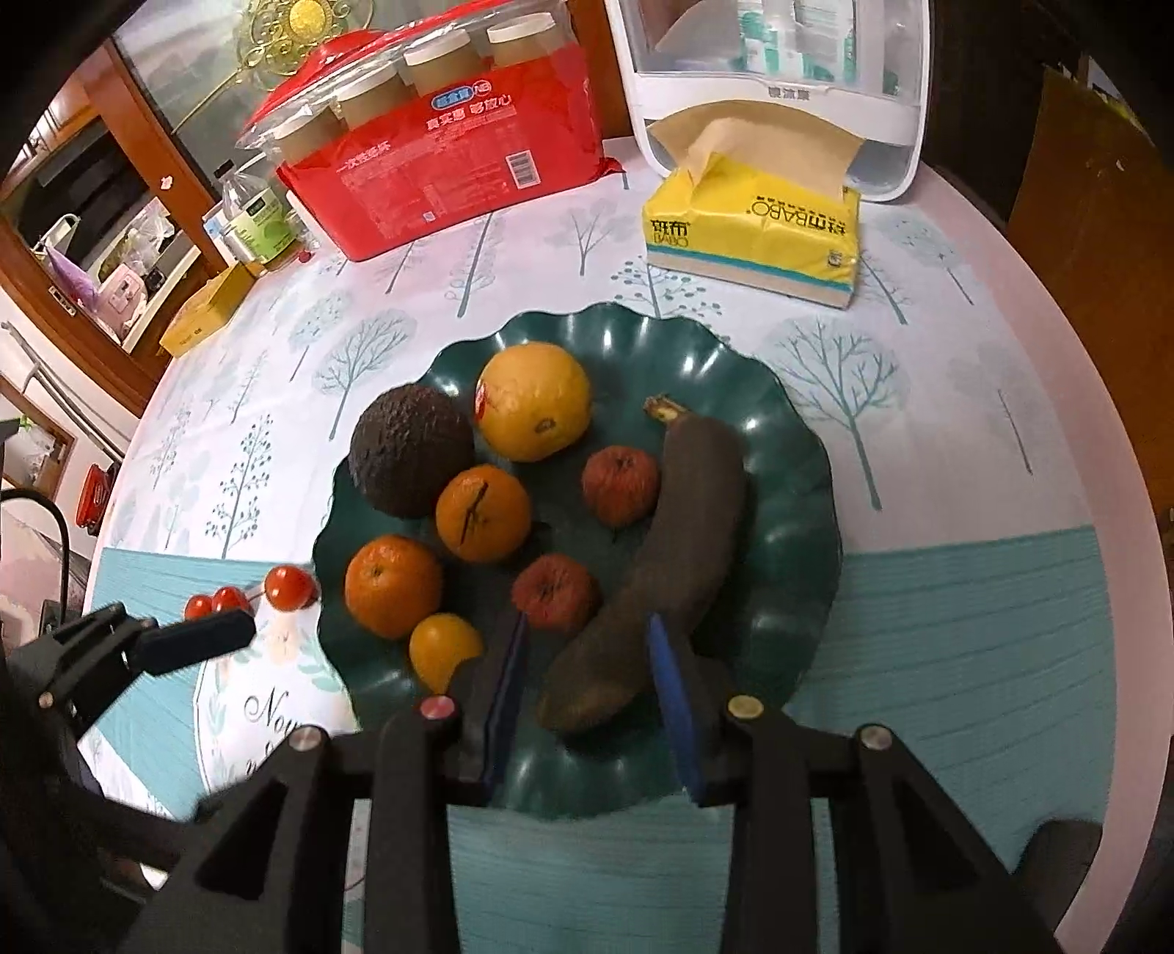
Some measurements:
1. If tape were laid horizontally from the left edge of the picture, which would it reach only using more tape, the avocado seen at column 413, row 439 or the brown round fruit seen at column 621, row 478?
the brown round fruit
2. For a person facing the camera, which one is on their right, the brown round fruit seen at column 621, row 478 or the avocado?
the avocado
